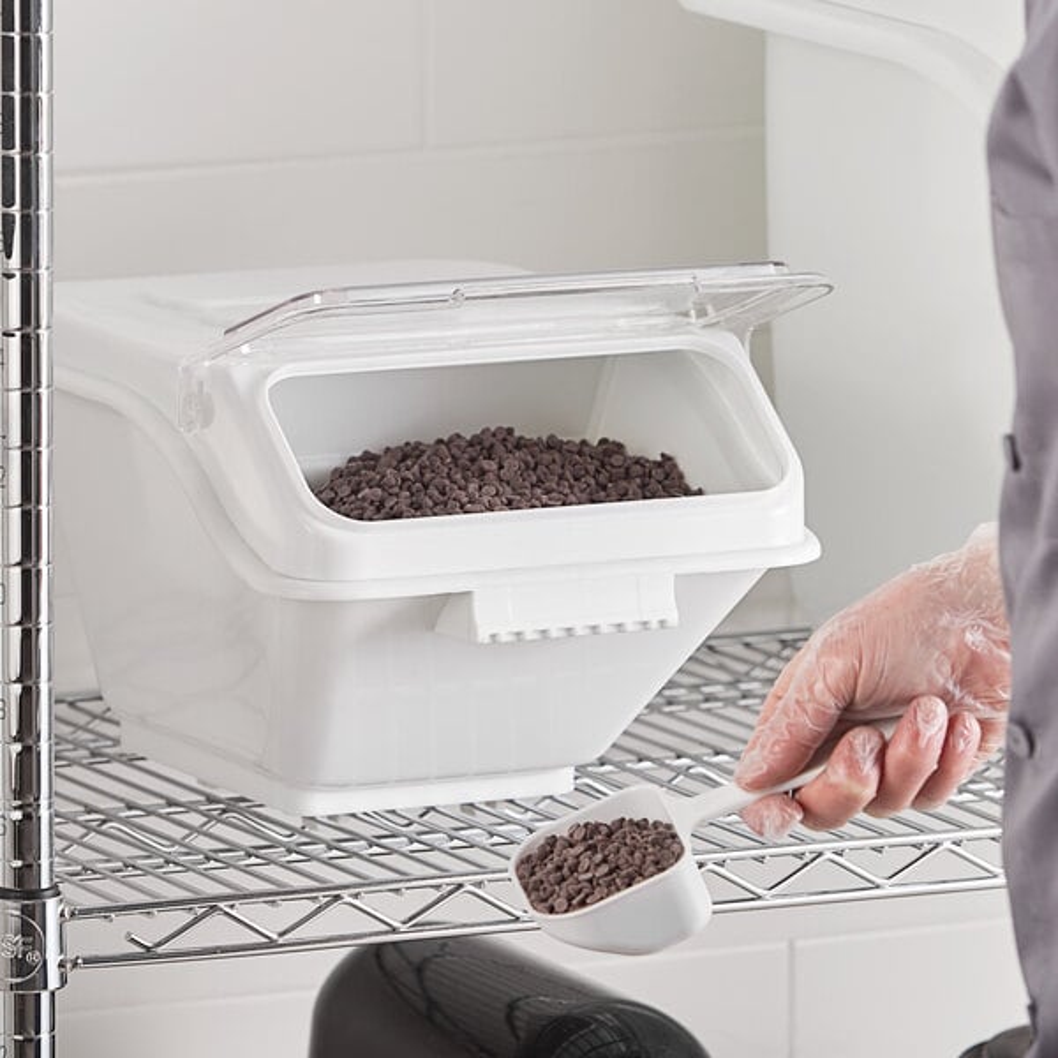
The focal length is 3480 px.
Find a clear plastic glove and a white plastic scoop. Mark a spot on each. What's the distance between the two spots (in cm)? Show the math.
Clear plastic glove: at (884, 678), depth ≈ 143.3 cm
White plastic scoop: at (665, 889), depth ≈ 140.0 cm
Gap in the image plane ≈ 12.4 cm
Depth gap = 143.3 - 140.0 = 3.3 cm
Distance = √(gap in the image plane² + depth gap²) = √(12.4² + 3.3²) = 12.8 cm
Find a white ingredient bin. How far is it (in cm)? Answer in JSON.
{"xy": [415, 598], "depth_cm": 144.9}
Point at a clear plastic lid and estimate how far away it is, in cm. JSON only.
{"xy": [492, 316], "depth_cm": 150.8}
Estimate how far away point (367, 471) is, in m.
1.499
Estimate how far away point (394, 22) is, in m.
1.759
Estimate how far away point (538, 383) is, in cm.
158.2
